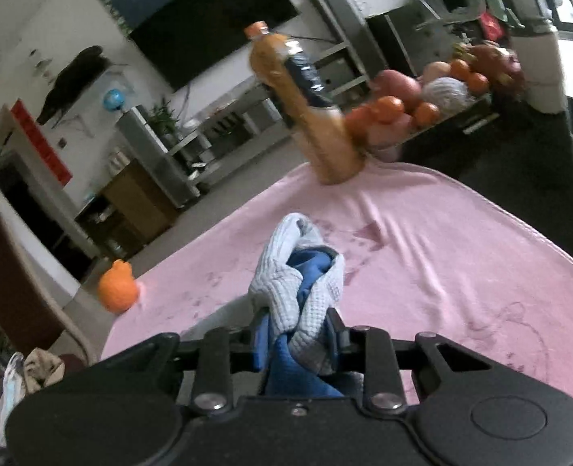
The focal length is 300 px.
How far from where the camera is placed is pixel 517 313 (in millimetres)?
175

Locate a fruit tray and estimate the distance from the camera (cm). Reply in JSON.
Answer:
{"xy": [427, 101], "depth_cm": 39.2}

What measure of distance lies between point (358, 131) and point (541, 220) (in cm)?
31.8

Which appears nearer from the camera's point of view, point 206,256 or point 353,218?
point 353,218

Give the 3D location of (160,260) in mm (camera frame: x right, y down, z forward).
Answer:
(-870, 181, 1949)

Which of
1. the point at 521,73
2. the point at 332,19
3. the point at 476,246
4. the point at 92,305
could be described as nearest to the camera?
the point at 476,246

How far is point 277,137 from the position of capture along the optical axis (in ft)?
7.710

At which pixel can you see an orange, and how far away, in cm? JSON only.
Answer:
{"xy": [118, 291], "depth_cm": 57.2}

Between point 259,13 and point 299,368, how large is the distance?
96.57 inches

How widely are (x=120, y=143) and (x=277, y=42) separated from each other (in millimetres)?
2384

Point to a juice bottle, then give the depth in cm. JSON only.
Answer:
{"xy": [302, 109], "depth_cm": 42.2}

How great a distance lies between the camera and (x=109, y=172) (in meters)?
2.259

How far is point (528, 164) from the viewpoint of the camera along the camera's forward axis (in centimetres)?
27.2

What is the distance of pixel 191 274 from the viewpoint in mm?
542

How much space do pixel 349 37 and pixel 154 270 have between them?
6.994 ft

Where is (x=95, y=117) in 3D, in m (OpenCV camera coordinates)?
(-1.659, -1.006, 2.095)

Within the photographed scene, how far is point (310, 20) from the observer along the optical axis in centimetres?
195.6

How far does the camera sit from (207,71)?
2081mm

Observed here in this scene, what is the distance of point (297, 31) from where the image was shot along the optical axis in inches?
78.95

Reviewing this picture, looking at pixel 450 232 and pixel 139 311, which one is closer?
pixel 450 232
